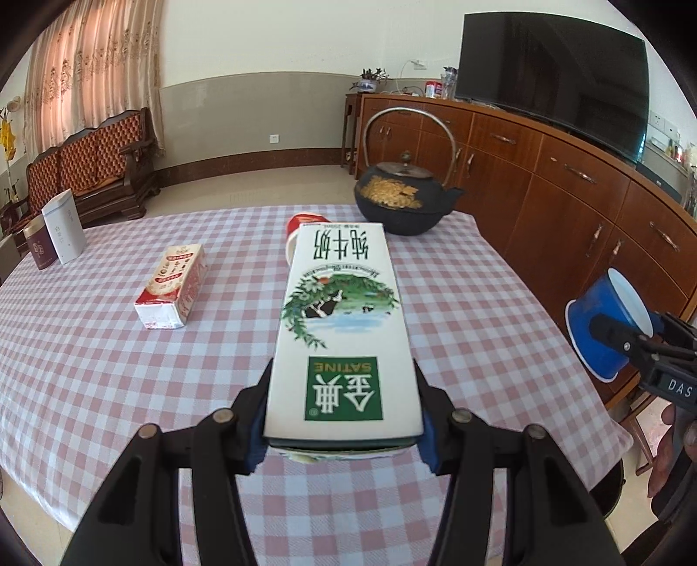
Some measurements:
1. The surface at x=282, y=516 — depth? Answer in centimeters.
Roughly 12.0cm.
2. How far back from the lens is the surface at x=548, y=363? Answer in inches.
Roughly 8.5in.
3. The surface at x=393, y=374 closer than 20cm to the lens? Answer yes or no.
Yes.
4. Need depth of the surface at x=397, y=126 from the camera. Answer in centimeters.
Roughly 141.7cm.
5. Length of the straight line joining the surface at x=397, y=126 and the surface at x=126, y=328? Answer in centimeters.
Roughly 174.4cm.
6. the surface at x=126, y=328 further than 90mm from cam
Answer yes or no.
Yes.
